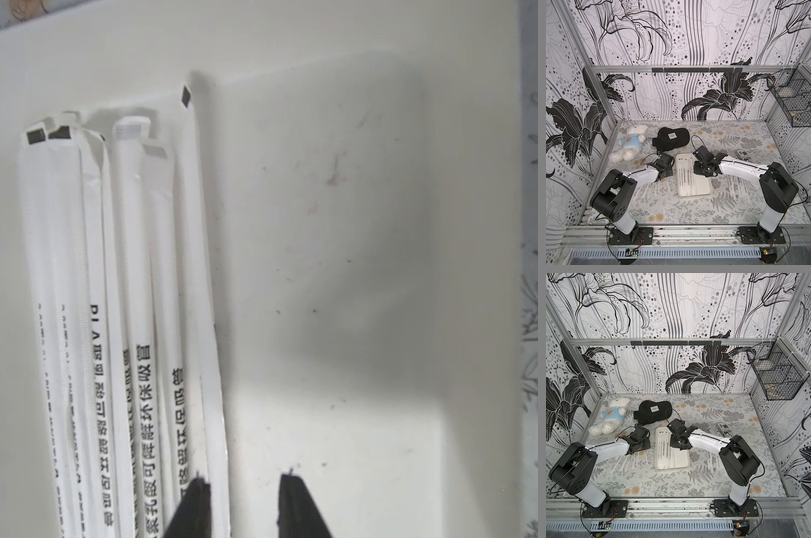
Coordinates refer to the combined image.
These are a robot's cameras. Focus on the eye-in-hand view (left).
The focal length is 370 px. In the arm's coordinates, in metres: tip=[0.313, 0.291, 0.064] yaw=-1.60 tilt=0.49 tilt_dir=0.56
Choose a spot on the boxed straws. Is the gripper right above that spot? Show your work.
Boxed straws: at (123, 302)
Spot straight below the gripper: (280, 426)
Offset right in the picture: about -0.065 m
Offset up in the picture: about 0.042 m
Picture right, in the arm's axes = (cos(yaw), sin(yaw)) = (cos(-1.60), sin(-1.60)) = (-0.029, -1.000)
Picture up, in the arm's axes = (-sin(yaw), cos(yaw)) = (1.000, -0.029)
Move = offset right * picture right + offset up * picture up = -0.065 * (-0.029, -1.000) + 0.042 * (1.000, -0.029) = (0.044, 0.064) m
Goal = tip + move = (0.313, 0.291) + (0.044, 0.064) = (0.357, 0.355) m
Length of the move = sqrt(0.044^2 + 0.064^2) = 0.078 m
Lined up (within 0.02 m)? 0.078 >= 0.02, so no
